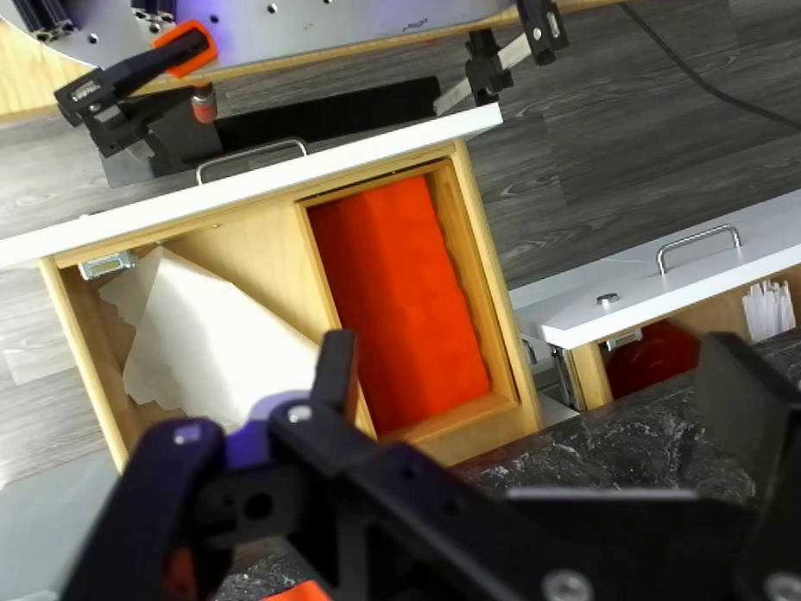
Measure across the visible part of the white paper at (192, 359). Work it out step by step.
Actual span ≈ 13.5 cm
Opposite edges: (167, 408), (233, 286)
Span in the image = √((233 − 167)² + (408 − 286)²) = 139 px
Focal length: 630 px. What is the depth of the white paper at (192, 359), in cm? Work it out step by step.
Distance = focal length × actual span / span in the image = 630 × 13.5 / 139 = 61.2 cm
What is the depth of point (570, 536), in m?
0.09
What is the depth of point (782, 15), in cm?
158.7
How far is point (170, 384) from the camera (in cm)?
61.3
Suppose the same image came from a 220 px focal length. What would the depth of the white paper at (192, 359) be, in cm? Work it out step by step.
Distance = focal length × actual span / span in the image = 220 × 13.5 / 139 = 21.4 cm
